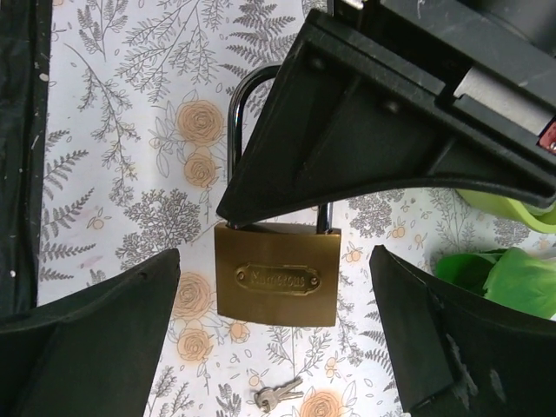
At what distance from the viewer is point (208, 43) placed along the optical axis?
29.5 centimetres

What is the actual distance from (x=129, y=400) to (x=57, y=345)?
0.043 m

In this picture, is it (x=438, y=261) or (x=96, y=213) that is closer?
(x=96, y=213)

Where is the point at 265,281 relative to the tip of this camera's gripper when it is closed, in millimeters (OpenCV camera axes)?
(-4, 12, 1)

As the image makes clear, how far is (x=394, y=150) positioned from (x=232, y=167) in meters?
0.067

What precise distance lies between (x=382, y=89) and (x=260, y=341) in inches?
10.03

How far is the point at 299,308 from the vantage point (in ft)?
0.499

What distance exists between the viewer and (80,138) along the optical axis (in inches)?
10.22

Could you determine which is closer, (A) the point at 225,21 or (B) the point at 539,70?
(B) the point at 539,70

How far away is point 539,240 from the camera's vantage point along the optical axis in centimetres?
42.9

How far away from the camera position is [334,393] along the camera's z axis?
327mm

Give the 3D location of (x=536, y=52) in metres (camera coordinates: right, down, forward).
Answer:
(0.070, -0.043, 0.091)

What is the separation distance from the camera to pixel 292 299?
151 millimetres

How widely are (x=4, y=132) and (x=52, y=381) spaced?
0.254 m

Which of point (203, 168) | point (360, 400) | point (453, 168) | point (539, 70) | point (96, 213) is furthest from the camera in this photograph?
point (360, 400)

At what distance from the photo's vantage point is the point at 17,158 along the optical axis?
248mm

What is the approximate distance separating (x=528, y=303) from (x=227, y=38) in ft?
1.240

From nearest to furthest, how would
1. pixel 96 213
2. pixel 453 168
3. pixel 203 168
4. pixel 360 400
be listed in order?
pixel 453 168 → pixel 96 213 → pixel 203 168 → pixel 360 400

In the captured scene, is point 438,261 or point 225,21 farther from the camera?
point 438,261

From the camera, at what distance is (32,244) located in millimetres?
249

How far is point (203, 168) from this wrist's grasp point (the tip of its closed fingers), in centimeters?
16.5

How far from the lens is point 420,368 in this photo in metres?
0.097

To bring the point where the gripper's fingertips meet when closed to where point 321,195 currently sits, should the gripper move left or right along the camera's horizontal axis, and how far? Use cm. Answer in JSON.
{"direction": "right", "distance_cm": 1.8}

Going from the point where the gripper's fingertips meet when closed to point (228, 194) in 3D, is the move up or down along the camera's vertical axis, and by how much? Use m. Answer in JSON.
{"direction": "up", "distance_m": 0.027}

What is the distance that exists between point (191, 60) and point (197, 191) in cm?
11.2

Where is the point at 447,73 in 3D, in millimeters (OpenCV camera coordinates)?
(53, -43, 105)

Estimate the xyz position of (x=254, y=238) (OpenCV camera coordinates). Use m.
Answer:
(-0.010, 0.011, 0.147)
